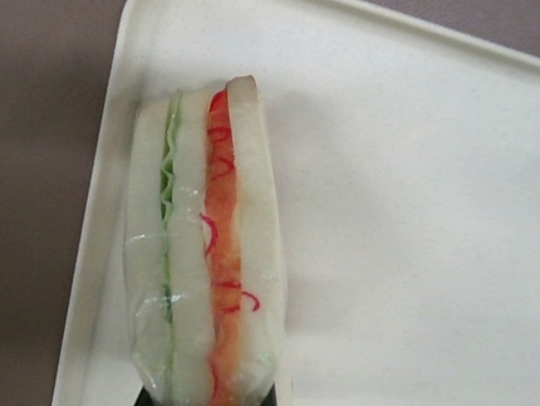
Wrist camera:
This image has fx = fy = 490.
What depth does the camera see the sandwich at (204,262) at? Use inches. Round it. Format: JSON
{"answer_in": 6}

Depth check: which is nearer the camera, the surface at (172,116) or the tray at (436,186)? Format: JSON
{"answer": "surface at (172,116)"}

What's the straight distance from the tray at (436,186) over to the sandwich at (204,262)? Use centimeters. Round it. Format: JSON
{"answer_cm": 12}

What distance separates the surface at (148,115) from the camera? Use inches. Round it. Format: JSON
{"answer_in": 7}

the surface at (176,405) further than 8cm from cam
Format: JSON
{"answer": true}

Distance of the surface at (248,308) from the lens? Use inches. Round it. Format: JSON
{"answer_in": 5}

